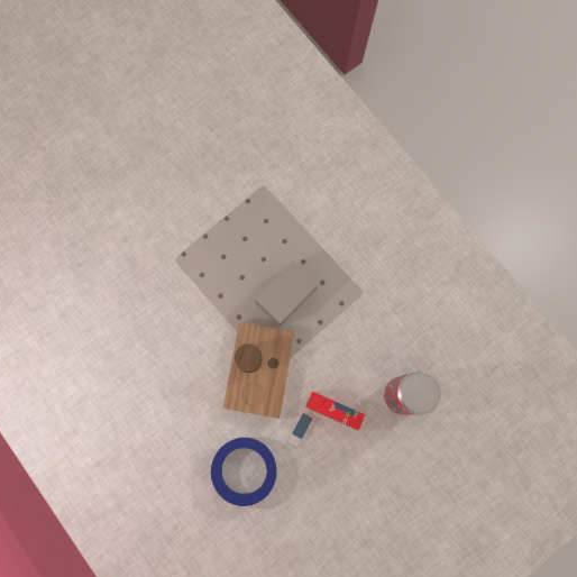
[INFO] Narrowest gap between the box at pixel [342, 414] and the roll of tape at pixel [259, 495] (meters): 0.09
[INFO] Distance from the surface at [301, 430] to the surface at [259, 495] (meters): 0.13
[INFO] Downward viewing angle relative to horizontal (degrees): 78
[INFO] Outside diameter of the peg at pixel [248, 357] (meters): 0.05
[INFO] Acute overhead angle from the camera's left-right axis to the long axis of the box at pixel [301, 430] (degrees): 61
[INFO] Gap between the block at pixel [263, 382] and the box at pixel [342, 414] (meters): 0.04
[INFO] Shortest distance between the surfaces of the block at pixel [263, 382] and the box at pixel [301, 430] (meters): 0.03
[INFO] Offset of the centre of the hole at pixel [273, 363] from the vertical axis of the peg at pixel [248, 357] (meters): 0.04
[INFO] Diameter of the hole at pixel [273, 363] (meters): 0.02
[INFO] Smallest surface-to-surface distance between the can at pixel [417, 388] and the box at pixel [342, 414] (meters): 0.04
